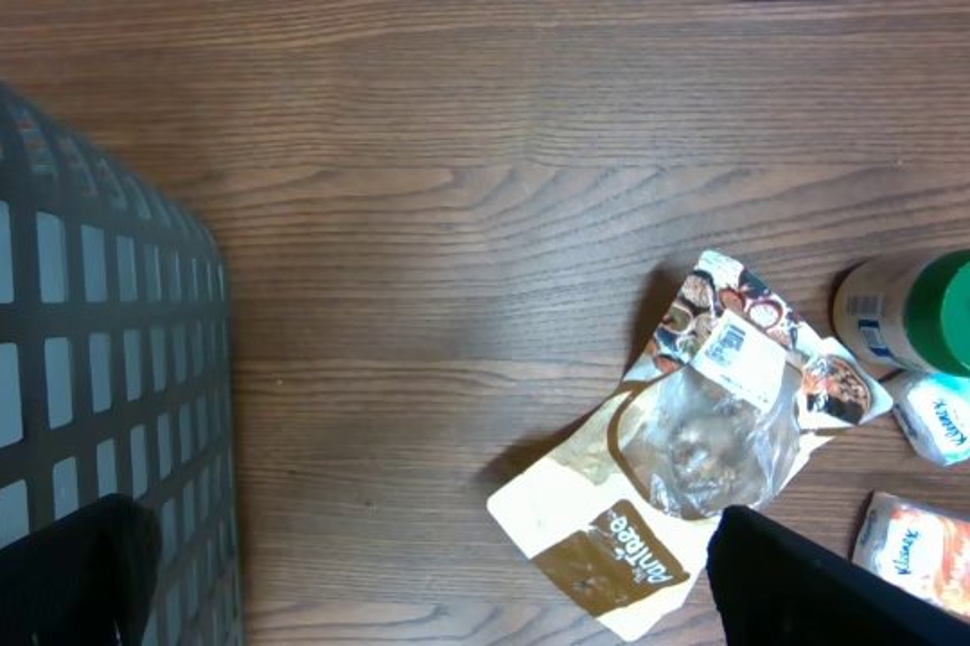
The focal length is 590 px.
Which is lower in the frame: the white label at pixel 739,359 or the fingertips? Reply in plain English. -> The fingertips are lower in the frame.
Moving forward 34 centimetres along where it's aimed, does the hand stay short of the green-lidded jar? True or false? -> False.
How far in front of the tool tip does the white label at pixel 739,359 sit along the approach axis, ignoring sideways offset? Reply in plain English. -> The fingertips would draw even with the white label at pixel 739,359 after a forward move of 20.9 centimetres.
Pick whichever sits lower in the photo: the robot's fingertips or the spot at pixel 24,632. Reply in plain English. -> The spot at pixel 24,632 is lower in the photo.
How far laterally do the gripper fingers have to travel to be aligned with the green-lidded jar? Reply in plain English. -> Lining my fingers up with the green-lidded jar takes a sideways move of 24.9 centimetres right.
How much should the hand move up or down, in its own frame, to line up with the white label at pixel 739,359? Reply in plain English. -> The up/down offset of the white label at pixel 739,359 from the tool axis, in the end effector's frame, is 8.6 centimetres down.
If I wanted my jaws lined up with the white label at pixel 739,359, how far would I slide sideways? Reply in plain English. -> To be in line with the white label at pixel 739,359, the fingertips should slide 17.2 centimetres right.
